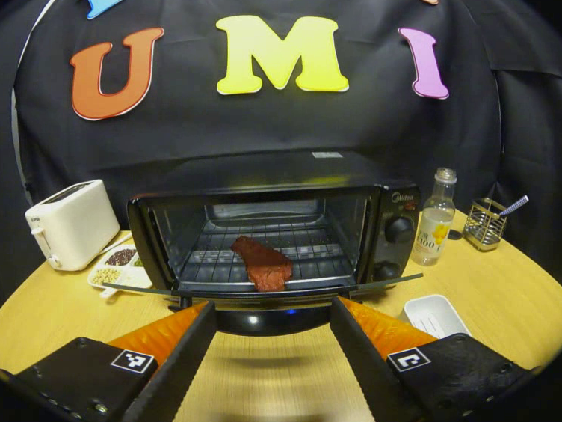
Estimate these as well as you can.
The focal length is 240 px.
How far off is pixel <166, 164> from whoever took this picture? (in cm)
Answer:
50.6cm
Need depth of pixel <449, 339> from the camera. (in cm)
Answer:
6.9cm
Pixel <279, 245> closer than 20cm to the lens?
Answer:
no
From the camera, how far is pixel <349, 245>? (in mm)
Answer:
310mm
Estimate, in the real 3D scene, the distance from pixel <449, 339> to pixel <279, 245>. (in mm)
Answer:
316mm
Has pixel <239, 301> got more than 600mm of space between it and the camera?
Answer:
no
